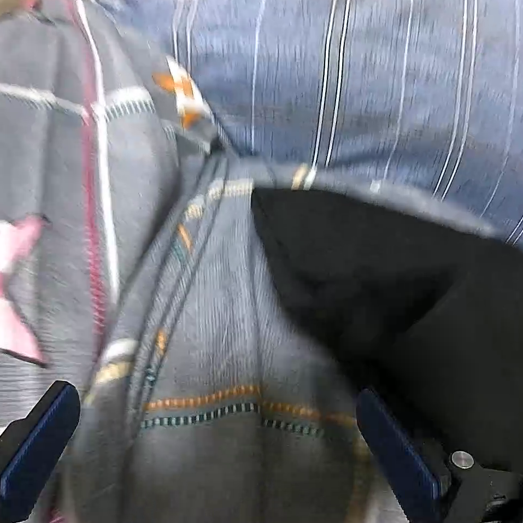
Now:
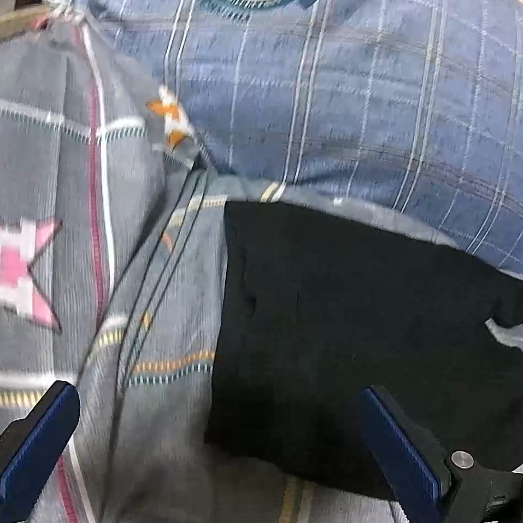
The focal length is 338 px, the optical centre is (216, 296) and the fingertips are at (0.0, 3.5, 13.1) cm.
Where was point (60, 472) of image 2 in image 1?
out of view
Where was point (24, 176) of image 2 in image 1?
[2, 167]
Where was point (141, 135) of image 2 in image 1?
[148, 110]
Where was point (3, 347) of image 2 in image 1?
out of view
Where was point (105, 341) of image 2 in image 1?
[107, 374]
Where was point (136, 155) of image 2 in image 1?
[142, 134]
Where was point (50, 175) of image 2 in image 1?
[35, 163]
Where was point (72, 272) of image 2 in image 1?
[63, 285]
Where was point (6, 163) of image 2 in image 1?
out of view
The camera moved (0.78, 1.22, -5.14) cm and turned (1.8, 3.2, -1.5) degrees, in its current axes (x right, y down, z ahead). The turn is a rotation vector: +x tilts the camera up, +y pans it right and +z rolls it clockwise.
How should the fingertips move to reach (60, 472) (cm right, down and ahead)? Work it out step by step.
In image 1: out of view, so can't triangulate
Depth ≈ 14.4 cm
Right of the camera ≈ -8.1 cm
Down from the camera ≈ 9.1 cm
Offset = (right, down, depth) − fingertips = (-8.1, 9.1, 14.4) − (0.0, 3.5, 13.1) = (-8.1, 5.6, 1.3) cm
Would closing now pinch that exact spot? no
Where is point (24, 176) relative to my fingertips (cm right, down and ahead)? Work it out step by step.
In image 1: (2, 167)
Lens distortion: too large to triangulate
Depth ≈ 19.0 cm
Right of the camera ≈ -12.9 cm
Down from the camera ≈ -8.1 cm
Offset = (right, down, depth) − fingertips = (-12.9, -8.1, 19.0) − (0.0, 3.5, 13.1) = (-12.9, -11.6, 5.9) cm
Would closing now pinch that exact spot? no
